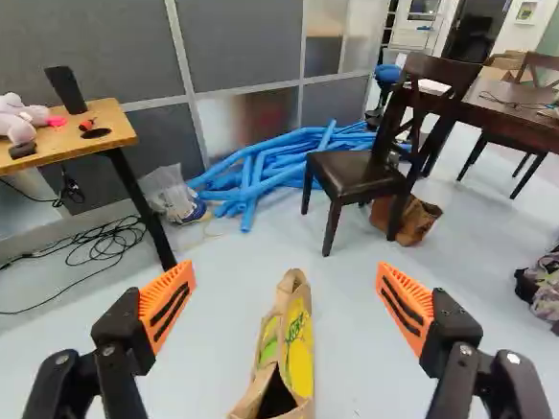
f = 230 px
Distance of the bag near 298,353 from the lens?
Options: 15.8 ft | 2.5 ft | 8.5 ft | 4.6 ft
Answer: 2.5 ft
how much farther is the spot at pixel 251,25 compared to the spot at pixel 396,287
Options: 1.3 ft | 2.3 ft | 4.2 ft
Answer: 4.2 ft
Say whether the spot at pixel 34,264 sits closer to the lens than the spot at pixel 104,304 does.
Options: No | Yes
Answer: No
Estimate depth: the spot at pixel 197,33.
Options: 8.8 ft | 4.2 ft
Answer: 4.2 ft
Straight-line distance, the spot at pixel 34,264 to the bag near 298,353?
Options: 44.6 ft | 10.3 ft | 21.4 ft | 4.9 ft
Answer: 4.9 ft
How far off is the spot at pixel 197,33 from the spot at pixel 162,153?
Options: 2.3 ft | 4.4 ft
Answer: 2.3 ft
